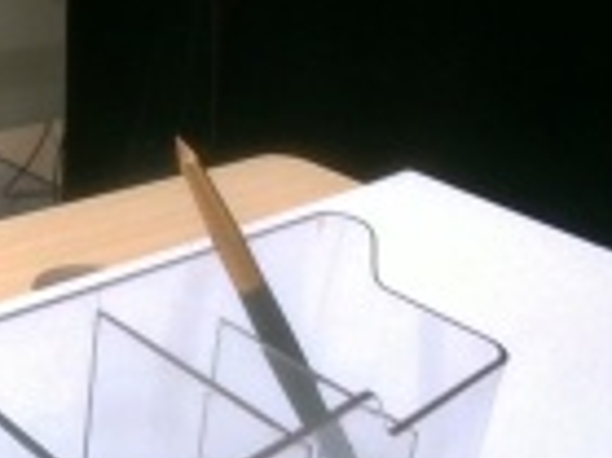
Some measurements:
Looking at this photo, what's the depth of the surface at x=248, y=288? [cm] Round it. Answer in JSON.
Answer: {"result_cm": 23}
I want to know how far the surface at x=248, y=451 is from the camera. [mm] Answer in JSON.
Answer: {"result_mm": 179}
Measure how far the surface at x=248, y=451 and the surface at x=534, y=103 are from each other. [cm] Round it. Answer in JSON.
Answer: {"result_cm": 113}
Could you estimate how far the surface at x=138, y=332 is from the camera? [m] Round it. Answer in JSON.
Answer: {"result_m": 0.21}
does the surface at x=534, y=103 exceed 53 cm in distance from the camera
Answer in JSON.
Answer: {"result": true}
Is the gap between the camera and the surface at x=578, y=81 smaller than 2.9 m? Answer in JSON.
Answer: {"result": true}
